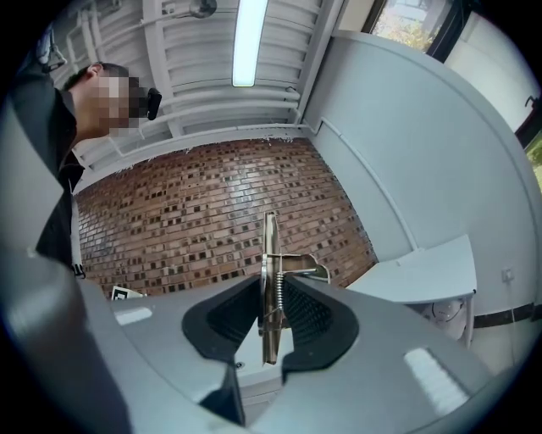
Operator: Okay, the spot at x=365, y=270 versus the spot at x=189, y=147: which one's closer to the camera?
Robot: spot at x=365, y=270
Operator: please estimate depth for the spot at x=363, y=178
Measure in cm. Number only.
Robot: 102.5
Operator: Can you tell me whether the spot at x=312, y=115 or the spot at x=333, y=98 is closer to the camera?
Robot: spot at x=333, y=98
